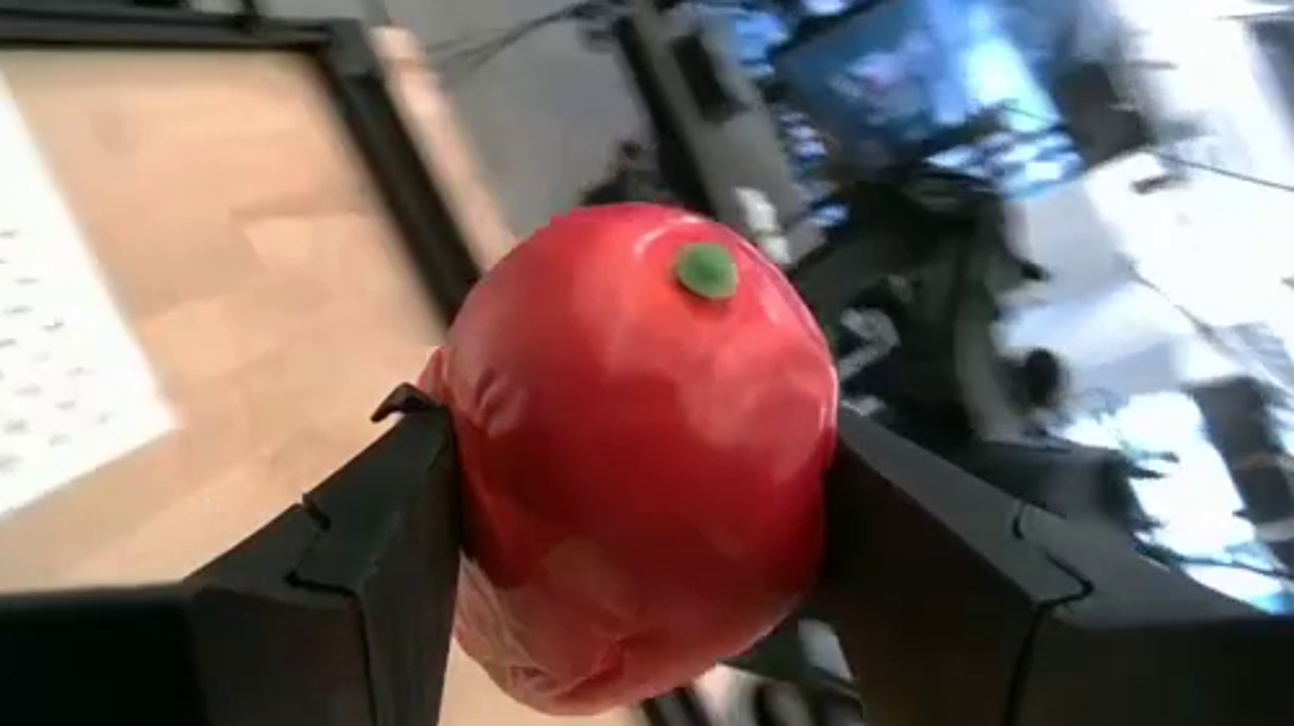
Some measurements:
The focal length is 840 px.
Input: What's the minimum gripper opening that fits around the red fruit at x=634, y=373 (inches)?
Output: 1.6
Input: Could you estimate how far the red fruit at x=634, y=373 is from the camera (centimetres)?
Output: 8.2
